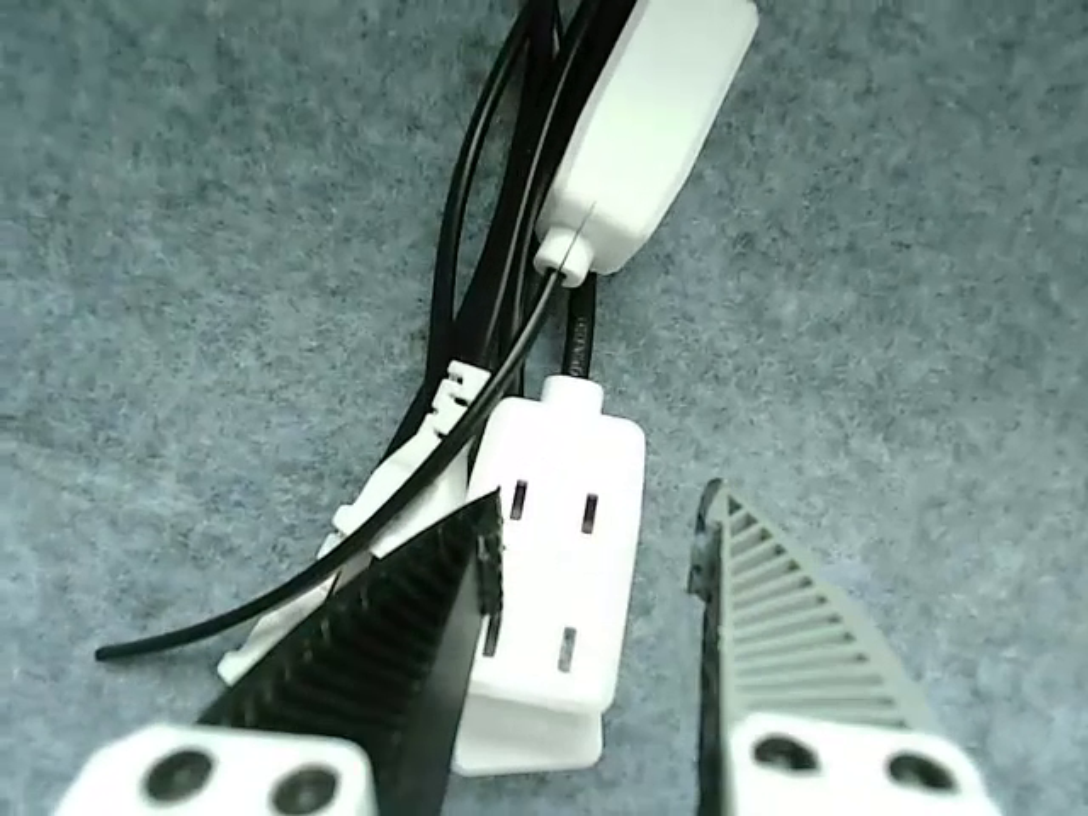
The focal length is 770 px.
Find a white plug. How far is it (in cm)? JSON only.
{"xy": [565, 463], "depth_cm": 13.4}
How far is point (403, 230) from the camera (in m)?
0.153
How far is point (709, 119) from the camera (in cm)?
13.7
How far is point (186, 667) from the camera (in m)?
0.157
